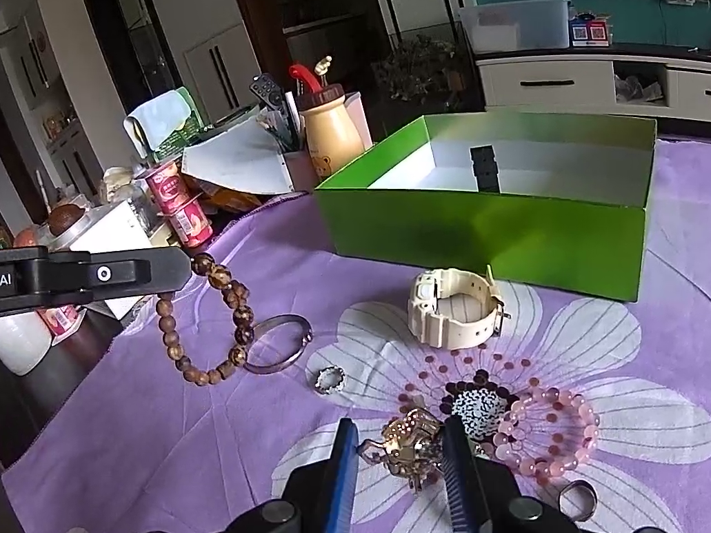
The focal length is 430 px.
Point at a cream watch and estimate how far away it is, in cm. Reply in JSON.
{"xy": [430, 326], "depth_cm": 26.5}
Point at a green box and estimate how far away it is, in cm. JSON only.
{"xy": [565, 223], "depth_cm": 25.6}
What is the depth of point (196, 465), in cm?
25.2
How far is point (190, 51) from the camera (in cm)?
232.1
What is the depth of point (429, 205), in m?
0.306
